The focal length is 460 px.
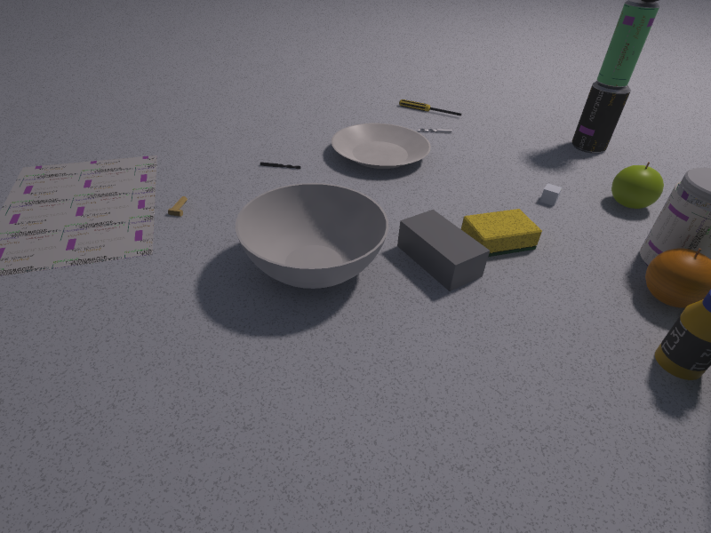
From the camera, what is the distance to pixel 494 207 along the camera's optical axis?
28.43 inches

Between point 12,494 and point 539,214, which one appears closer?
point 12,494

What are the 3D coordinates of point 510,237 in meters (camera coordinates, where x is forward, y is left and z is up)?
(0.608, -0.207, 0.039)

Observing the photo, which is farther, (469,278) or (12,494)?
(469,278)

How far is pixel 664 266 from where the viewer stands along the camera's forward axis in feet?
1.756

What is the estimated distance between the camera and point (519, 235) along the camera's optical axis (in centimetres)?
61.1

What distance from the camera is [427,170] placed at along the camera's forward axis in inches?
31.93

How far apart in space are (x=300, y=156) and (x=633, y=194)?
55.0 centimetres

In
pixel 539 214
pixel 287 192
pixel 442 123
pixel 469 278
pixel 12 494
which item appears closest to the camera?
pixel 12 494

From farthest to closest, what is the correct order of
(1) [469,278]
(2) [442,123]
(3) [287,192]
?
(2) [442,123]
(3) [287,192]
(1) [469,278]

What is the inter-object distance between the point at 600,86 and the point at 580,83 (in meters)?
0.469

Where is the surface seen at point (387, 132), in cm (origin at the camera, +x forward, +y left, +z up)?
(89.5, -6.2, 26.3)

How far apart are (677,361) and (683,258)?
131mm

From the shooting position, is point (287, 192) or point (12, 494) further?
point (287, 192)

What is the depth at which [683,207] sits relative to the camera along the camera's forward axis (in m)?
0.553

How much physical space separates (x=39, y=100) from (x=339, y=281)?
0.897 meters

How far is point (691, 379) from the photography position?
0.472 metres

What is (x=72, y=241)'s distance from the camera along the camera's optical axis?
0.611 metres

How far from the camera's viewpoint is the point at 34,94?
1013 millimetres

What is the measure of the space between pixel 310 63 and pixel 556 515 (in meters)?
1.230

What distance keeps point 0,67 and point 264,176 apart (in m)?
0.903

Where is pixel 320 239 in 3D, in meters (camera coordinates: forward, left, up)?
(0.626, 0.048, 0.037)

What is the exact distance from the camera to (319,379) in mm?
454
